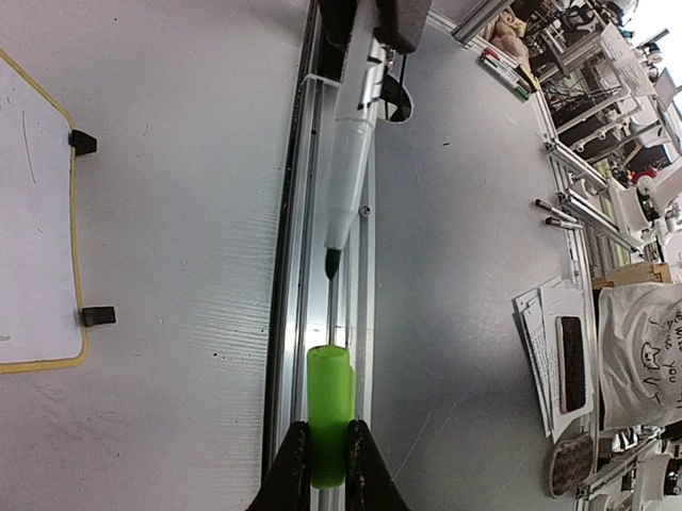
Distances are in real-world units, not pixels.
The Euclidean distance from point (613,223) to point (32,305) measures 96.9 cm.
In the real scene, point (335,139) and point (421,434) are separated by 34.2 cm, point to point.
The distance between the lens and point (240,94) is 36.9 cm.
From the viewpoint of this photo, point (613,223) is 65.9 cm away.
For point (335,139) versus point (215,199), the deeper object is point (215,199).
